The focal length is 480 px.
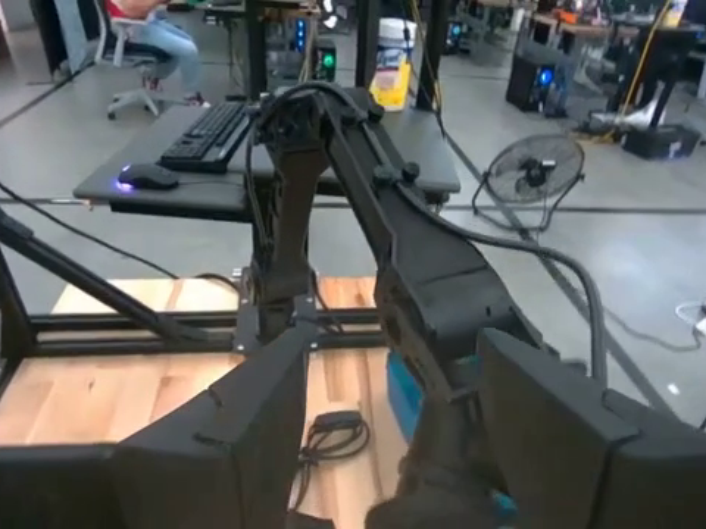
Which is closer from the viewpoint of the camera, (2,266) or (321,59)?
(2,266)

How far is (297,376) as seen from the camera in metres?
0.09

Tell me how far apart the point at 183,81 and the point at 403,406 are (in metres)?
3.90

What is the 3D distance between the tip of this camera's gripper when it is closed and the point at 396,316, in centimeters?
18.8

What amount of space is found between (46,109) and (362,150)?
453.6cm

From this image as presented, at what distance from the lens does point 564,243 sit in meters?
2.87

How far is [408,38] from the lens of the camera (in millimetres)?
1189

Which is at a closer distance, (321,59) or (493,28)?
(321,59)

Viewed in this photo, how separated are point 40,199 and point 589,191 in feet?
11.96

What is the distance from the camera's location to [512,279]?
250.8 centimetres

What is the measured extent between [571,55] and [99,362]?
5552 millimetres

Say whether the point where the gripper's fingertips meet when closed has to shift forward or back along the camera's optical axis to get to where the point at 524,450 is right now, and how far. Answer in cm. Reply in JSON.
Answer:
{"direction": "back", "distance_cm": 2.6}

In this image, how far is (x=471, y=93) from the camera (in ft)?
18.11

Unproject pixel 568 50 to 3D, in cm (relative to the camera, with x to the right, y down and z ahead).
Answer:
(228.6, -227.1, 504.3)

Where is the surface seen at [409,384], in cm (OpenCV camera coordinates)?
(7.3, 15.5, 61.5)

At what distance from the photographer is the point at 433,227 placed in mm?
326

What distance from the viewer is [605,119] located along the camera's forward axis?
4.51 m

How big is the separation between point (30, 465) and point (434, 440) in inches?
10.67

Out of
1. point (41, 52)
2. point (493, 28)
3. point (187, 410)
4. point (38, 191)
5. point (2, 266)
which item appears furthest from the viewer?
point (493, 28)

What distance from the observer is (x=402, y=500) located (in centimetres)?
28.6

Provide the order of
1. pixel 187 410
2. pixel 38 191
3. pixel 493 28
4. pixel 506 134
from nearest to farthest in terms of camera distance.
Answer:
pixel 187 410
pixel 38 191
pixel 506 134
pixel 493 28

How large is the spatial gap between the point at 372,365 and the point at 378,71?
82.6 centimetres

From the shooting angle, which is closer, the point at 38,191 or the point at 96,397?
the point at 96,397

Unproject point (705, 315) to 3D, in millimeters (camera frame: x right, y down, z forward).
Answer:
(1759, 254, 2366)

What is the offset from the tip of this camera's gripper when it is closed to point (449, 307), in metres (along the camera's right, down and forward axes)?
(0.047, 0.006, 0.172)

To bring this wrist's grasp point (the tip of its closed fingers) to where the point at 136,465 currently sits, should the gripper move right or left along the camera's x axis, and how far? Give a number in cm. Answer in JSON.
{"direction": "left", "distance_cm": 2.5}

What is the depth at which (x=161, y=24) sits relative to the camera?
135.23 inches
